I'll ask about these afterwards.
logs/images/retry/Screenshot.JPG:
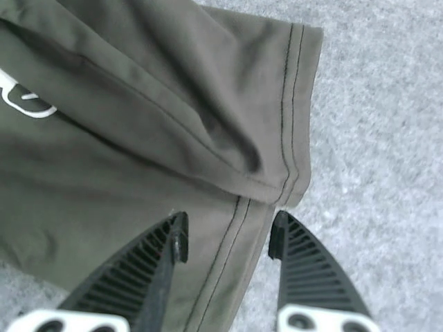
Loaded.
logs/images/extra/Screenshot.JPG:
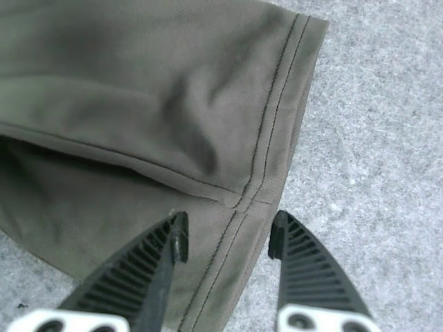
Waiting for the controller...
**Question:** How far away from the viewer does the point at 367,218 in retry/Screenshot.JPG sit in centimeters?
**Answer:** 18.3 cm

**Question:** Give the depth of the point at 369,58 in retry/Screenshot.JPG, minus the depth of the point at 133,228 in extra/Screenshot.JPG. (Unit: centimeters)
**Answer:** 4.3 cm

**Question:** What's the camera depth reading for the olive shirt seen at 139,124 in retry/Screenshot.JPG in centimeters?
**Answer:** 17.3 cm

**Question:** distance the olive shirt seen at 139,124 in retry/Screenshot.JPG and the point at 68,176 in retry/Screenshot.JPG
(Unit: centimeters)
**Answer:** 4.6 cm

